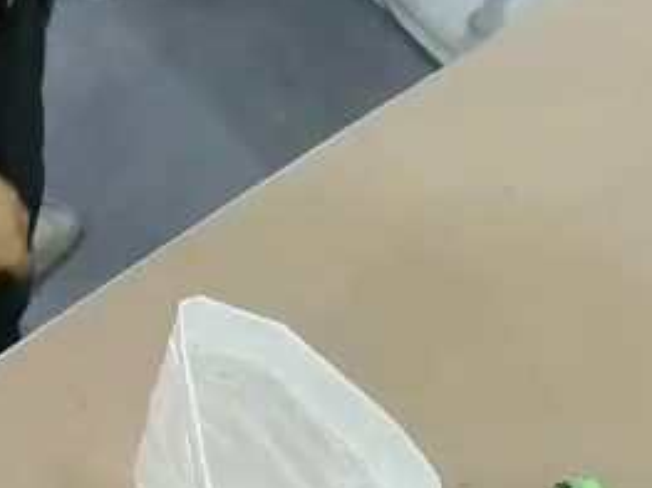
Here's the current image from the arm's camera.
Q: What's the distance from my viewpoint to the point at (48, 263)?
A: Approximately 55.1 in
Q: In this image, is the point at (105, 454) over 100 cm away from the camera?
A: No
